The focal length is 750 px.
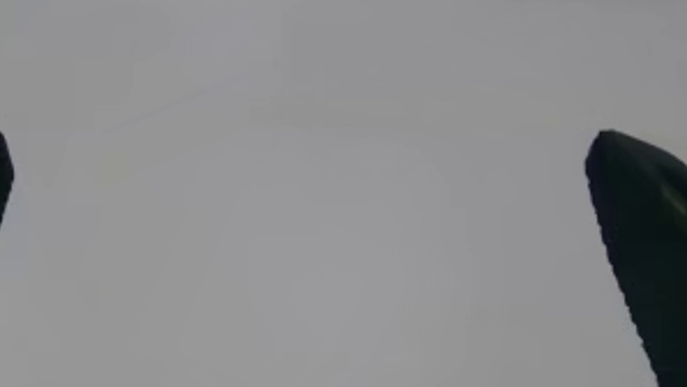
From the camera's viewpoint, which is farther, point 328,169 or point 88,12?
point 88,12

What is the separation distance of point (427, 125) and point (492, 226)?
66 mm

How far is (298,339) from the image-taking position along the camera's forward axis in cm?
25.6

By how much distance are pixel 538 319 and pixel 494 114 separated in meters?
0.121

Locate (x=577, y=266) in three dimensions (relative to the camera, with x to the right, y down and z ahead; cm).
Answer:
(8.8, 2.8, 30.1)

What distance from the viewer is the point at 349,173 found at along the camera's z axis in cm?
32.2

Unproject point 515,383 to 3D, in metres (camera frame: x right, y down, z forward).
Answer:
(0.056, 0.063, 0.258)

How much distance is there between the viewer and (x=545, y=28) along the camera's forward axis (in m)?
0.432

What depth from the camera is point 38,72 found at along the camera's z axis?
0.344 metres

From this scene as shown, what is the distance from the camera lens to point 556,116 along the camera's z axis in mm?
372

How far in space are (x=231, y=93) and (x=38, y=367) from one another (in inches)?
6.52

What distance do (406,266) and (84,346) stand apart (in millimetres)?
121

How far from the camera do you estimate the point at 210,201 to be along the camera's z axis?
11.76 inches

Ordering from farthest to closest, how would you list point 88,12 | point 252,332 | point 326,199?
point 88,12
point 326,199
point 252,332

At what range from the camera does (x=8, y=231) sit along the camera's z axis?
0.885 ft

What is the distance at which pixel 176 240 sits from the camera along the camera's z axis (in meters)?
0.280

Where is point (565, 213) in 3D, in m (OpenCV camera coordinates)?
(0.090, 0.008, 0.323)

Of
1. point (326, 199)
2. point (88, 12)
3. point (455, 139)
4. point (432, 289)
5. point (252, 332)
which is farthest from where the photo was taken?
point (88, 12)

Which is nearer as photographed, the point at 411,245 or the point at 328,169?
the point at 411,245

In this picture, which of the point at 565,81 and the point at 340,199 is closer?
the point at 340,199

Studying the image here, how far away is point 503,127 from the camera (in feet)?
1.183

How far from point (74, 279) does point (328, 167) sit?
11.8cm

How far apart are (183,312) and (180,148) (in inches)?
3.46
